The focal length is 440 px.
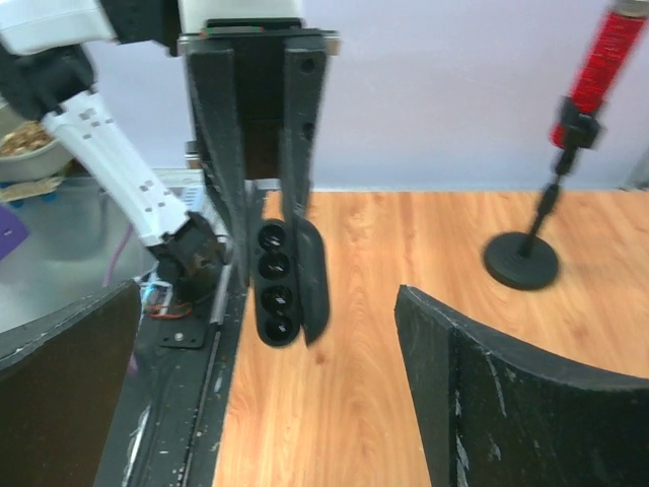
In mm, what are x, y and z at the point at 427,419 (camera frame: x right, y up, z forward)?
(26, -46, 116)

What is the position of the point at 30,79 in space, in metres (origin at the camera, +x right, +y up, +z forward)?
(-0.309, 0.173, 0.427)

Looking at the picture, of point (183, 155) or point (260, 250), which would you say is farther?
point (183, 155)

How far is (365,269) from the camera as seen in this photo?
0.696 meters

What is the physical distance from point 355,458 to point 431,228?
1.295 feet

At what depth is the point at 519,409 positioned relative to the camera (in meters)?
0.072

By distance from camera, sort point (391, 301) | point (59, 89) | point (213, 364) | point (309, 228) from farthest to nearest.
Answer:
1. point (391, 301)
2. point (213, 364)
3. point (59, 89)
4. point (309, 228)

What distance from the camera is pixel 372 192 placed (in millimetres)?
821

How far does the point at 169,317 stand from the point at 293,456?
26.8 centimetres

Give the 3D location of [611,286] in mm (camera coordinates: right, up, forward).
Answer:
(414, -62, 666)

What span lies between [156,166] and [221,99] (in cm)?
74.0

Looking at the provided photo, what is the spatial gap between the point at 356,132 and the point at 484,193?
0.836 ft

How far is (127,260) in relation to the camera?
28.11 inches

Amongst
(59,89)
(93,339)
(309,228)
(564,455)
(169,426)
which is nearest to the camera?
(564,455)

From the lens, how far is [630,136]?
2.622 ft

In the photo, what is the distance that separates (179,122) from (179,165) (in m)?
0.106

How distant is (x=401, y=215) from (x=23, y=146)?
2.562 ft

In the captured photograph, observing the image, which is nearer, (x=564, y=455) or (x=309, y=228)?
(x=564, y=455)

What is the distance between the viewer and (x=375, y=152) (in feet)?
2.747

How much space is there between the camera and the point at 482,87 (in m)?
0.737

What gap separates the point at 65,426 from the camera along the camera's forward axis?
0.090 meters

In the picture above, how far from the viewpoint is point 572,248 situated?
0.718 meters

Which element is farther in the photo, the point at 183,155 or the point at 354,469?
the point at 183,155
